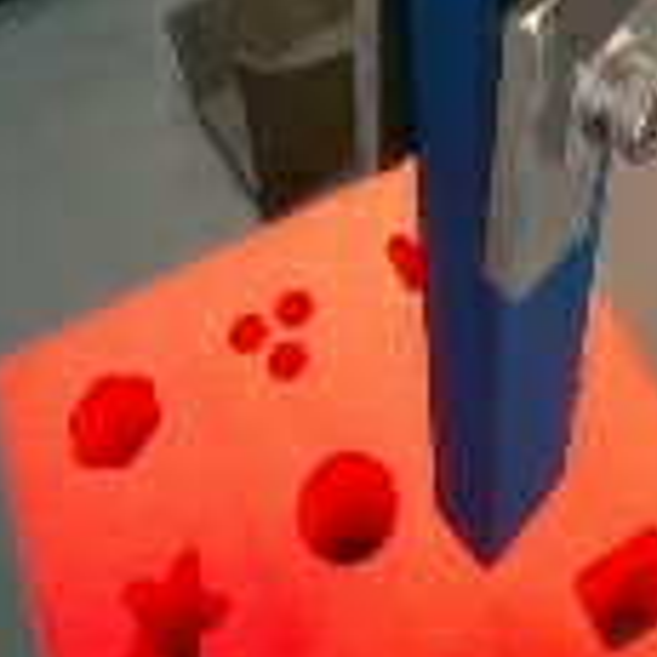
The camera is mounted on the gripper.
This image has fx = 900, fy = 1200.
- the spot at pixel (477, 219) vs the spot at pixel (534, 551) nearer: The spot at pixel (477, 219).
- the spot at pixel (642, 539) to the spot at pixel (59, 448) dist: 21.6 centimetres.
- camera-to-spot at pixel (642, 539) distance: 30.5 centimetres.
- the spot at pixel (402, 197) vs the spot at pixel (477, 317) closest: The spot at pixel (477, 317).
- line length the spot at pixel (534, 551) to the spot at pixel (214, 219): 23.4 centimetres.
